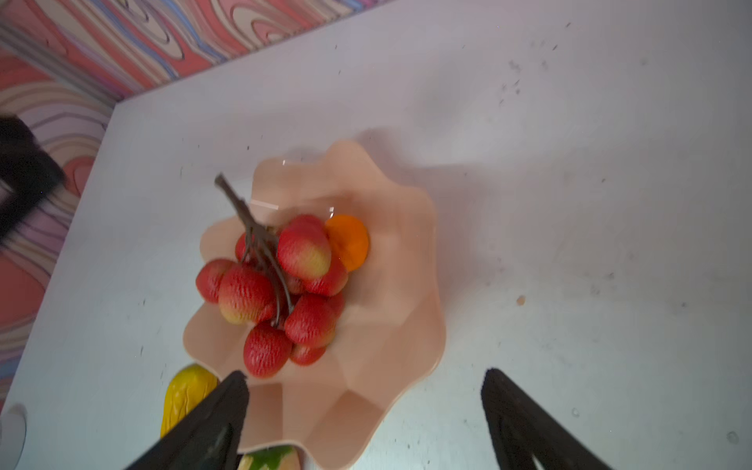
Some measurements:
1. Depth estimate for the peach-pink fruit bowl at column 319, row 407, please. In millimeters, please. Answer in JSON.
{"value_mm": 217}
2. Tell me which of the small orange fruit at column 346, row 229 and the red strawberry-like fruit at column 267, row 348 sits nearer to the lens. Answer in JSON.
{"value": "red strawberry-like fruit"}
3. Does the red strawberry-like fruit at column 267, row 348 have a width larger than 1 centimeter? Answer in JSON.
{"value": true}
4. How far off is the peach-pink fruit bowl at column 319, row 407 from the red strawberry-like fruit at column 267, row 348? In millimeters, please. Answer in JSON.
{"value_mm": 64}
